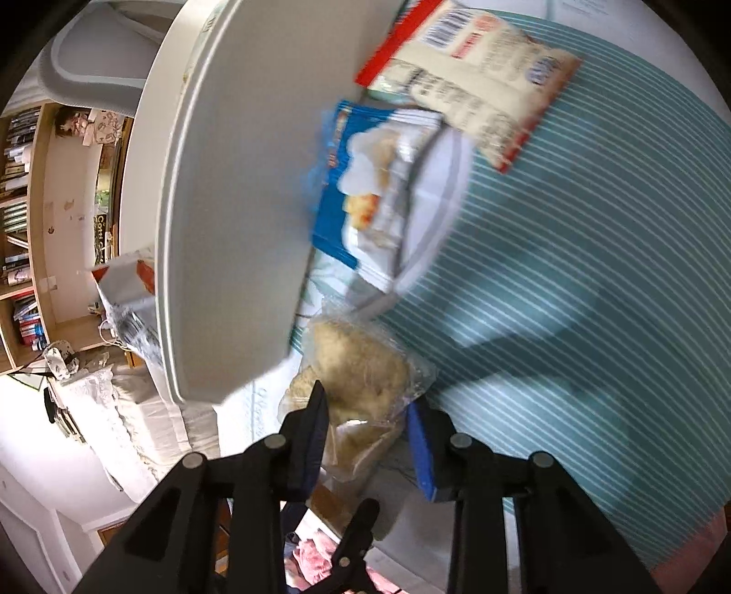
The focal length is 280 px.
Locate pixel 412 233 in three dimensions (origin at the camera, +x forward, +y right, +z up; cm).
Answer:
(11.2, 1.9, 3.4)

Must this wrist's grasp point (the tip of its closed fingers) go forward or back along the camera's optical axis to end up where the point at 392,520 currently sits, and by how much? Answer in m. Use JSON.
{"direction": "forward", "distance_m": 0.027}

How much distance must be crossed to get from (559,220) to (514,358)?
0.179ft

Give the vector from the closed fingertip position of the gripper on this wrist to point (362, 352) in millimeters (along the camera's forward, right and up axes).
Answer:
(-16, -3, 21)

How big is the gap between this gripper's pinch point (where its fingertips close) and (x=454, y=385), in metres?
0.040

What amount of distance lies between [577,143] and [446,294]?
0.082 metres

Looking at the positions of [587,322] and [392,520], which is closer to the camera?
[587,322]

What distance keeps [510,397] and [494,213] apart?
0.236ft

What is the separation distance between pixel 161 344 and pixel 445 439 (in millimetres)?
114

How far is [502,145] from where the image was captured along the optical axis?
0.074 metres

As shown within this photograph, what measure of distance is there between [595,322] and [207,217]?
5.69 inches

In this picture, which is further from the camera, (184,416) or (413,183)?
(184,416)

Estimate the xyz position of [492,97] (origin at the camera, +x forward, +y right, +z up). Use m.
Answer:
(0.067, 0.043, 0.075)

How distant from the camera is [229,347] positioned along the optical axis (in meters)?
0.127

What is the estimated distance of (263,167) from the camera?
0.093m

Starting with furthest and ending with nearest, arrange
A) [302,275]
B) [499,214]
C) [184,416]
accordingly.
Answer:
1. [184,416]
2. [302,275]
3. [499,214]

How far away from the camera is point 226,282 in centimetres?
10.8

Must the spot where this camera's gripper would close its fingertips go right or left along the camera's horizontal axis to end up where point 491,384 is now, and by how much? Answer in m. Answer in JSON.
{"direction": "right", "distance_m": 0.050}

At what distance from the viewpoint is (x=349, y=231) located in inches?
4.14

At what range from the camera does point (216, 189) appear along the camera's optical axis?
82 mm

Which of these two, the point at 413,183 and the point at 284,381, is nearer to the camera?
the point at 413,183

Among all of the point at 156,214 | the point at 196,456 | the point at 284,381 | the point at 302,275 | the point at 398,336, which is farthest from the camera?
the point at 156,214

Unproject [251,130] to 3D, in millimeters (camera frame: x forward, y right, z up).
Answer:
(78, -42, 67)

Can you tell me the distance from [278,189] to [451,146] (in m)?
0.073

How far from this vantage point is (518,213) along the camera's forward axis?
0.279ft

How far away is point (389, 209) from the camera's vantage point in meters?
0.101

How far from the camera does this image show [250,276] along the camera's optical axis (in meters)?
0.118
